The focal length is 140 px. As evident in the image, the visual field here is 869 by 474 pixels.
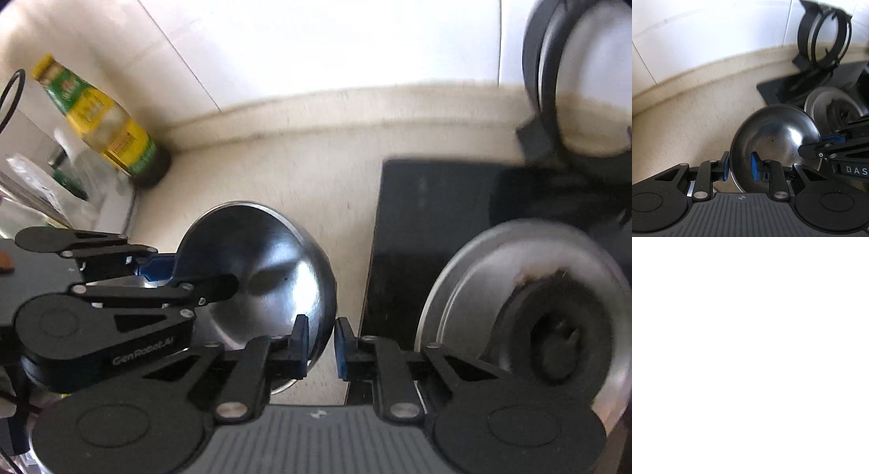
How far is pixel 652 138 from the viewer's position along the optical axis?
0.223 meters

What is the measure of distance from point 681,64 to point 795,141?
0.821 ft

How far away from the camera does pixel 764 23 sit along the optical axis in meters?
0.244

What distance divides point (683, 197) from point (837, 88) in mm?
377

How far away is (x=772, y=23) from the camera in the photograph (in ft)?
0.812

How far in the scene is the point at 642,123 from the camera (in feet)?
0.784

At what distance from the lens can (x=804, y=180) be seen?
7.1 centimetres

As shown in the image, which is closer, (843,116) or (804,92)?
(843,116)

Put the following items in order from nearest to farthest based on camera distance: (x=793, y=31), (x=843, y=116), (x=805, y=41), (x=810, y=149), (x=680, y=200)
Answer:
(x=680, y=200)
(x=810, y=149)
(x=843, y=116)
(x=805, y=41)
(x=793, y=31)

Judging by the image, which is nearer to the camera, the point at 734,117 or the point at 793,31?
the point at 734,117

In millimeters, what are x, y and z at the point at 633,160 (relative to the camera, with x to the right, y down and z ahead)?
(-239, 85, 194)

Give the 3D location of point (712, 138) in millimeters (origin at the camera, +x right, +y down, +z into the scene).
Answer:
(-65, 35, 229)

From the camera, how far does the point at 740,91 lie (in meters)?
0.284

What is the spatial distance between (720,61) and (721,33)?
6.6 cm

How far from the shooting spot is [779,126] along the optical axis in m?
0.164

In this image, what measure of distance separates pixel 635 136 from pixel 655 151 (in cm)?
7.7

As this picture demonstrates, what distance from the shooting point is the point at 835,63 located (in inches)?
13.19

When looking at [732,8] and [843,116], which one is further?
[843,116]

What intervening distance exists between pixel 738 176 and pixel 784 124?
8.1 cm

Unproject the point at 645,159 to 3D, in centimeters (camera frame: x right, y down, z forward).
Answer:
(-20.3, 7.7, 20.0)

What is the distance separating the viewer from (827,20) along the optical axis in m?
0.272

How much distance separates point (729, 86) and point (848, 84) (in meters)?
0.329

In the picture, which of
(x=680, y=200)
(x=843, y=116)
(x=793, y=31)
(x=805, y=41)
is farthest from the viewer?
(x=793, y=31)
